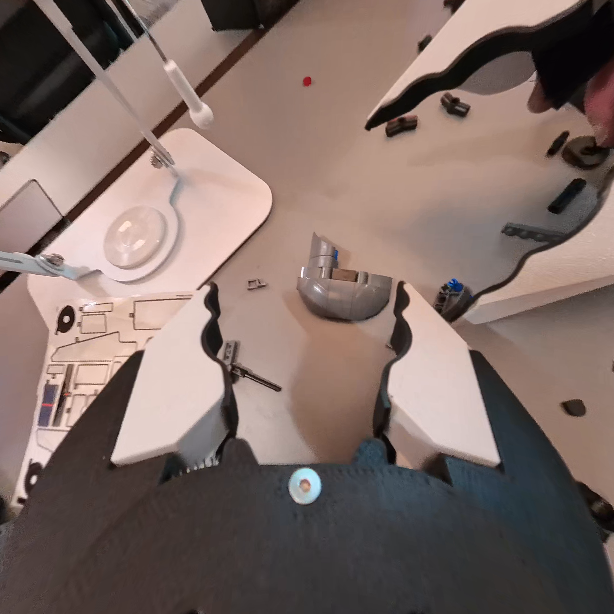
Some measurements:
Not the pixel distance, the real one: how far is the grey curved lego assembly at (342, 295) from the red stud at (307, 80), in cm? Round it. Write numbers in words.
Twenty-three centimetres.
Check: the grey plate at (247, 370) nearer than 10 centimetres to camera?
No.
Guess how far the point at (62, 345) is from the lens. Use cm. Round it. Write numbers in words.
Twenty-two centimetres.
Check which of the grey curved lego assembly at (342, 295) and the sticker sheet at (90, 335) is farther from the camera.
The sticker sheet.
